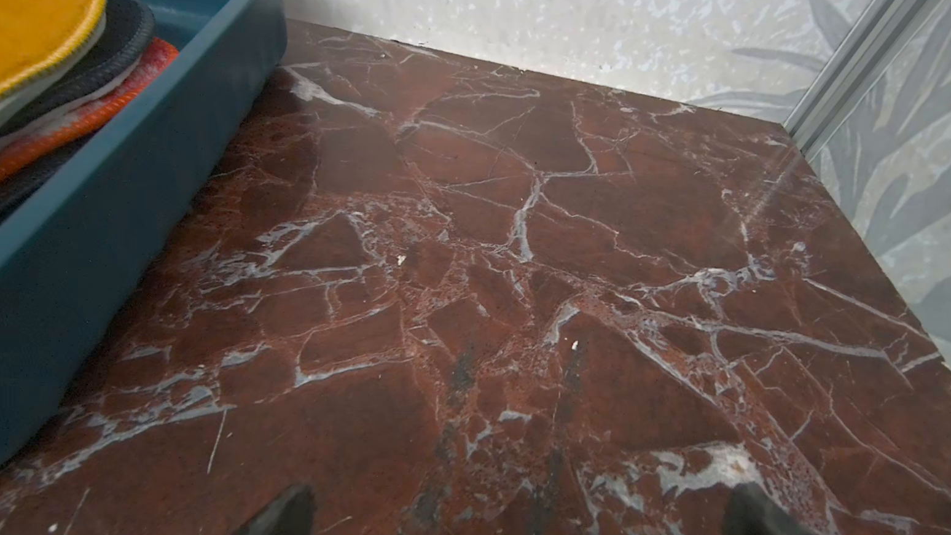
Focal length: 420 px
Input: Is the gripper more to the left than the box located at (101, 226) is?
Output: No
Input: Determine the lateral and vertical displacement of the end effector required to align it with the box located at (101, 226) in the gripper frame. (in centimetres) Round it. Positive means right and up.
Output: -14, 4
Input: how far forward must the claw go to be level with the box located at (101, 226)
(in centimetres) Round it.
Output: 7
